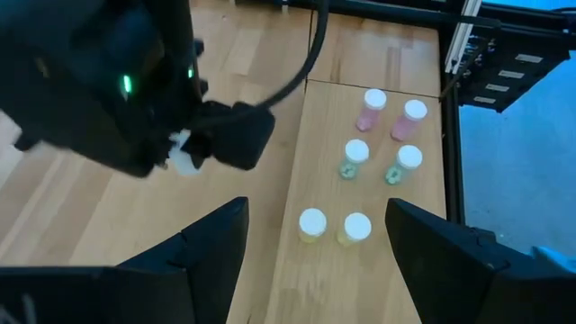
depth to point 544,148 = 141.7 cm
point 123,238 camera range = 38.1 cm
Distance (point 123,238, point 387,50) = 52.8 cm
